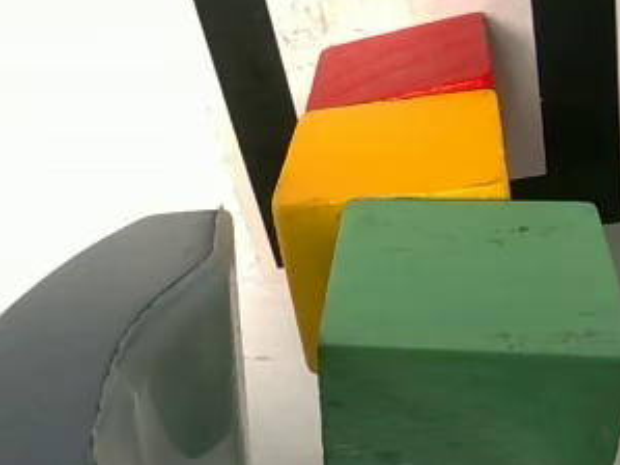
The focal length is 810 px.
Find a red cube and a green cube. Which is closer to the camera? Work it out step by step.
Red cube: at (409, 59), depth ≈ 18.3 cm
Green cube: at (477, 366), depth ≈ 10.5 cm
Compare the depths: 10.5 < 18.3
Closer to the camera: green cube
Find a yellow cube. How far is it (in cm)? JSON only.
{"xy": [386, 158], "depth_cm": 15.0}
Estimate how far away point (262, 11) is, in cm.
20.3
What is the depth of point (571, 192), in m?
0.21
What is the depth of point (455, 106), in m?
0.16
